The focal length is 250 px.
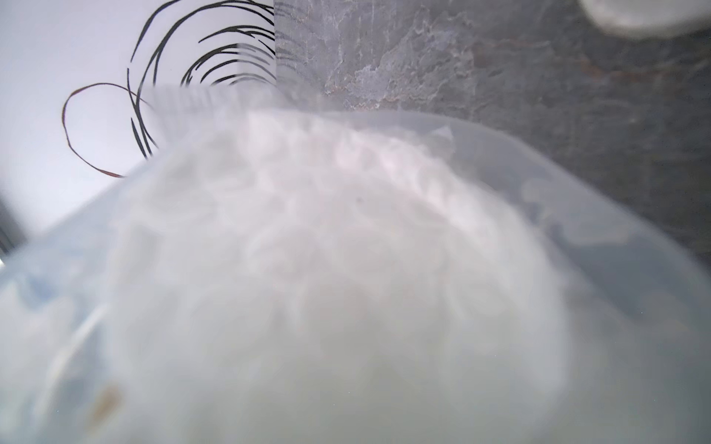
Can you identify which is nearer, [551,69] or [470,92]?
[551,69]

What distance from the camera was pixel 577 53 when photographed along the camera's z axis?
77mm

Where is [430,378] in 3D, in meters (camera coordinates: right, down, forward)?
(0.026, 0.046, 0.077)

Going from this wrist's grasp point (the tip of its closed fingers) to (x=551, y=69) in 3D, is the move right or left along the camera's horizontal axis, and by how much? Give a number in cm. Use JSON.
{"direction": "right", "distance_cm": 6.7}

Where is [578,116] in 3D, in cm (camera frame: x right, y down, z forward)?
(7.4, -3.1, 7.9)

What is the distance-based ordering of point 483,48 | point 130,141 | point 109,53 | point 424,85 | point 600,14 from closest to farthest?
1. point 600,14
2. point 483,48
3. point 424,85
4. point 109,53
5. point 130,141

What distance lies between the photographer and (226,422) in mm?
69

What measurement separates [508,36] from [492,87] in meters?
0.02

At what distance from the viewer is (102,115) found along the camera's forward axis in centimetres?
33.5

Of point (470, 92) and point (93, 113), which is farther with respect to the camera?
point (93, 113)

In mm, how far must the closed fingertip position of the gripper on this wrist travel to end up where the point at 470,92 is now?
116

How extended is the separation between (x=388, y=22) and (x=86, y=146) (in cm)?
43.5

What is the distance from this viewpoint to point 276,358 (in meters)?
0.08

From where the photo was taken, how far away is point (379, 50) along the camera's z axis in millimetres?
153

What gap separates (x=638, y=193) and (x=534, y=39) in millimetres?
56

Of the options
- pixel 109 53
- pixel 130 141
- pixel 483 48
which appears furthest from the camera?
pixel 130 141

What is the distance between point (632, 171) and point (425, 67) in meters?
0.09

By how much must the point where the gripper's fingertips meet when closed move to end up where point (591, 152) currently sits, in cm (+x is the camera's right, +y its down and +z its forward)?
(7.6, -7.1, -1.7)

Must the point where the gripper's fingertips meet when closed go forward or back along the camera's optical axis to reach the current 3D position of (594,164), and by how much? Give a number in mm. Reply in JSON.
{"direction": "back", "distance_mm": 18}

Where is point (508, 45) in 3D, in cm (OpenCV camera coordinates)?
(6.0, -6.1, 9.2)

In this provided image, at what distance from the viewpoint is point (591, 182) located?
7.9 centimetres

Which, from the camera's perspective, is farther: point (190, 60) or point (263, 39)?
point (263, 39)

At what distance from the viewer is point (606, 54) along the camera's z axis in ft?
0.23

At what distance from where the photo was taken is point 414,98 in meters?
0.14

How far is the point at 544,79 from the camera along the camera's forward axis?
0.09m

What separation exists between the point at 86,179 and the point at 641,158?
547mm
